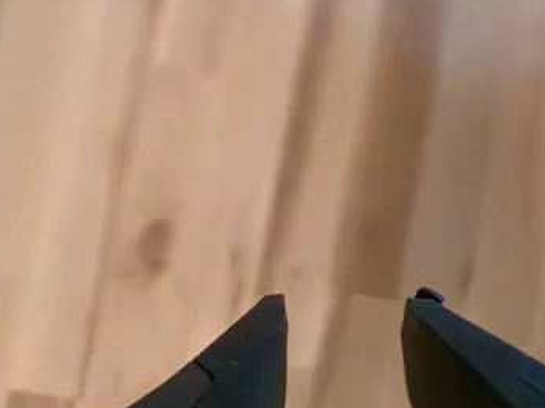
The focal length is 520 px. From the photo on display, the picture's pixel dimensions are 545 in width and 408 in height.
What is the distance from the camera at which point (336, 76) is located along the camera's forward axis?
12.49 inches

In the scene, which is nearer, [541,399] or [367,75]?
[541,399]

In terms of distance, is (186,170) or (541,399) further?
(186,170)

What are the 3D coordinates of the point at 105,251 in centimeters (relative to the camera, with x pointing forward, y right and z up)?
(31.0, -9.8, -2.8)

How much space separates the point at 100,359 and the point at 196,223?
0.10 metres

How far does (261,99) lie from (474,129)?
0.13 meters

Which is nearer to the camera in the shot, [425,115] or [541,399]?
[541,399]

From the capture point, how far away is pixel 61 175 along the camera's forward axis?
0.31m

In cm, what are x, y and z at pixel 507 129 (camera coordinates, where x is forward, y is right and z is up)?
(31.8, 14.7, 4.7)

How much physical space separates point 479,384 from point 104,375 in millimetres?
281

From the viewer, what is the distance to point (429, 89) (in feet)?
1.04

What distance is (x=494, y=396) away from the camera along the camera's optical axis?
6.3cm

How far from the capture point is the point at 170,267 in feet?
1.02

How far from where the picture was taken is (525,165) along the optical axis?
31.7 cm

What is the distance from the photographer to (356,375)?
30.9cm

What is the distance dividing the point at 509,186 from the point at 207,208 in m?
0.19

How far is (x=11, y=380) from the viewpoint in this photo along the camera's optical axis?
304 mm

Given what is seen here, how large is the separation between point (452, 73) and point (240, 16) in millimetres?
135

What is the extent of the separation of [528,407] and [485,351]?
0.02 metres

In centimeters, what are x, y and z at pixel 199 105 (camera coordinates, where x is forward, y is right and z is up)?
(31.5, -4.3, 5.9)

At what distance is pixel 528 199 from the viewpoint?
1.036ft
